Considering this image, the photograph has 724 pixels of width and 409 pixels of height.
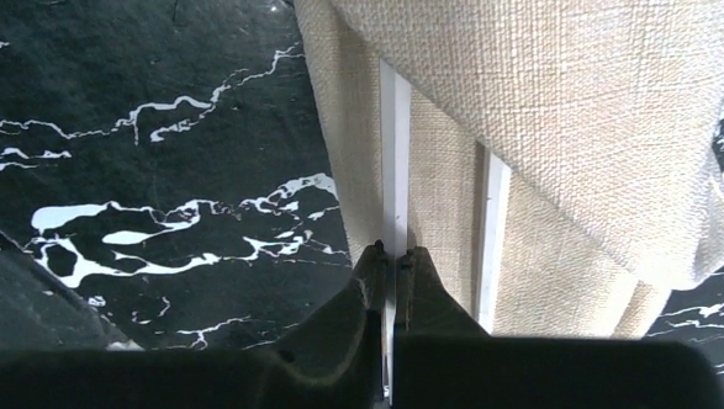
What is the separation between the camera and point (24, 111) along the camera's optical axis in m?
0.148

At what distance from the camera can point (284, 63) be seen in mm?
135

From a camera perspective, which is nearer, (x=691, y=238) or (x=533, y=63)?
(x=533, y=63)

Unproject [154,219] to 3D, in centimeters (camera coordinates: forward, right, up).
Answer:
(17.8, -6.5, -0.5)

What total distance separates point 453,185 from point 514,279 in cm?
3.7

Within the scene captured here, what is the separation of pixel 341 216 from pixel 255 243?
32 mm

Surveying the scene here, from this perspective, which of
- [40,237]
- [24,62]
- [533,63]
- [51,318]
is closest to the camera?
[533,63]

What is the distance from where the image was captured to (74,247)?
189 mm

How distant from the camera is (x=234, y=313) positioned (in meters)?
0.219

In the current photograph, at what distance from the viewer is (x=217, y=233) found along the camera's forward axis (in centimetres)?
18.3

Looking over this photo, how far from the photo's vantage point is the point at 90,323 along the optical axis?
22.5cm

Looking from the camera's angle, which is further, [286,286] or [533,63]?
[286,286]

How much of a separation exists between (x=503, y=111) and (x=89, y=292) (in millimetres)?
176

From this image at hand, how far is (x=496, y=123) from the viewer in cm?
9.5

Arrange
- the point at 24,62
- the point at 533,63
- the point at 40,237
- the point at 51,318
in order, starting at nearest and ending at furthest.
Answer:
the point at 533,63 → the point at 24,62 → the point at 40,237 → the point at 51,318

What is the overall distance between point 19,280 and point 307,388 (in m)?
0.196

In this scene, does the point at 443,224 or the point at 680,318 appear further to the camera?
the point at 680,318

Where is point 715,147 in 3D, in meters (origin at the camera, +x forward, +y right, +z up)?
(0.152, 0.109, 0.018)

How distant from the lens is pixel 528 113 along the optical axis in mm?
93

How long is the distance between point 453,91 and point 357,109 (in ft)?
0.121

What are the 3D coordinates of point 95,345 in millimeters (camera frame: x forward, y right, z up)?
(238, -110, -59)

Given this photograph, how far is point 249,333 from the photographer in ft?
0.755
